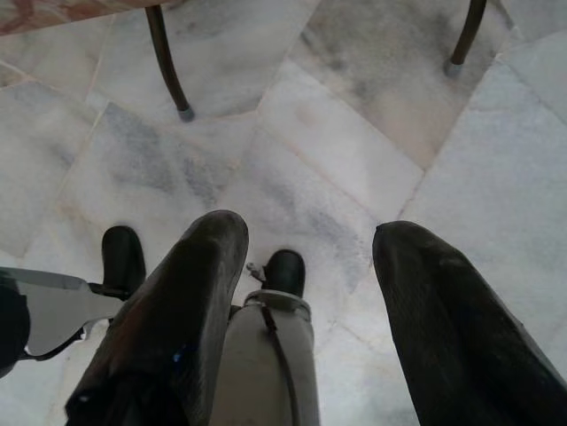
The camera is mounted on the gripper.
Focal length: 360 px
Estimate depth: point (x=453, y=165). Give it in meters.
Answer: 0.619 m.
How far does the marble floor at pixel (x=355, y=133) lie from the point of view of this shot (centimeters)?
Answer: 62.9 cm.
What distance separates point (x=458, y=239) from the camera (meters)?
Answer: 0.617 m.
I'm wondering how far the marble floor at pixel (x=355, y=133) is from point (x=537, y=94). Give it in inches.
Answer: 12.7 in.
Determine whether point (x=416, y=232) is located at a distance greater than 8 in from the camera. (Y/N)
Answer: N.
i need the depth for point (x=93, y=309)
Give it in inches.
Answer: 18.2 in.
